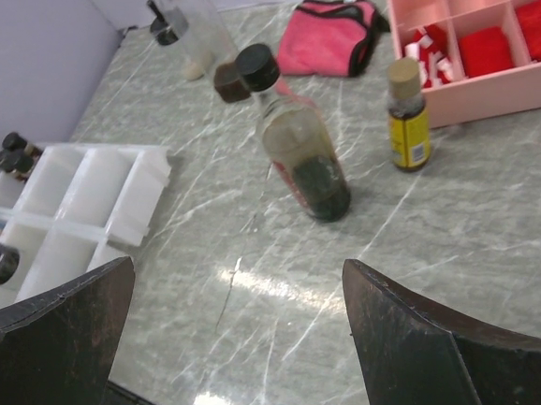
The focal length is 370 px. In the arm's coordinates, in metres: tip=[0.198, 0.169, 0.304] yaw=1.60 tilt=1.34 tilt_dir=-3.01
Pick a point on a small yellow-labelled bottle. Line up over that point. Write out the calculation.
Small yellow-labelled bottle: at (408, 117)
Spot straight below the gripper: (363, 348)
Error right in the image ≈ 0.088 m
Error up in the image ≈ 0.209 m
Image right, in the arm's axes = (cos(yaw), sin(yaw)) = (cos(1.60), sin(1.60)) = (-0.029, 1.000)
Image up, in the arm's axes = (-sin(yaw), cos(yaw)) = (-1.000, -0.029)
Move = error right × image right + error up × image up = 0.088 × (-0.029, 1.000) + 0.209 × (-1.000, -0.029) = (-0.212, 0.082) m
New position = tip + move = (0.198, 0.169) + (-0.212, 0.082) = (-0.014, 0.251) m
Distance to move = √((-0.212)² + 0.082²) = 0.227 m
Lined up before the move (within 0.02 m)? 0.227 ≥ 0.02, so no
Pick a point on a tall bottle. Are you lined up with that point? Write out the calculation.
Tall bottle: at (292, 133)
Spot straight below the gripper: (363, 348)
Error right in the image ≈ -0.011 m
Error up in the image ≈ 0.164 m
Image right, in the arm's axes = (cos(yaw), sin(yaw)) = (cos(1.60), sin(1.60)) = (-0.029, 1.000)
Image up, in the arm's axes = (-sin(yaw), cos(yaw)) = (-1.000, -0.029)
Move = error right × image right + error up × image up = -0.011 × (-0.029, 1.000) + 0.164 × (-1.000, -0.029) = (-0.164, -0.016) m
New position = tip + move = (0.198, 0.169) + (-0.164, -0.016) = (0.034, 0.153) m
Distance to move = √((-0.164)² + (-0.016)²) = 0.165 m
Lined up (within 0.02 m)? 0.165 ≥ 0.02, so no
